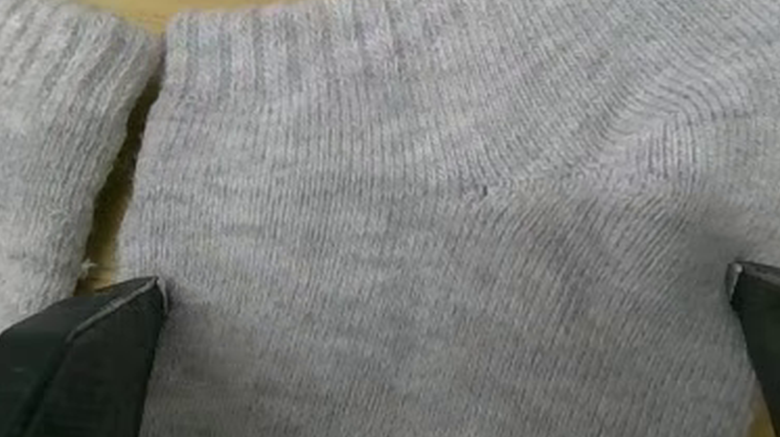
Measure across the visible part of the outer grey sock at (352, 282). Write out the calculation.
Physical size ≈ 7.4 cm
Edge pixels: (124, 259), (733, 322)
Size in pixels = √((733 - 124)² + (322 - 259)²) = 612 px
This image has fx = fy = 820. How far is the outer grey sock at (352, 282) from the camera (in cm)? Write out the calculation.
Distance from the camera = focal length × physical size / size in pixels = 820 × 7.4 / 612 = 9.9 cm
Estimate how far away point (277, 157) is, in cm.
10.8
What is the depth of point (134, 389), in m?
0.084
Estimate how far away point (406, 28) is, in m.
0.114
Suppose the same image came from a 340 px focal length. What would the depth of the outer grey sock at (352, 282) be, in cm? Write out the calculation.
Distance from the camera = focal length × physical size / size in pixels = 340 × 7.4 / 612 = 4.1 cm
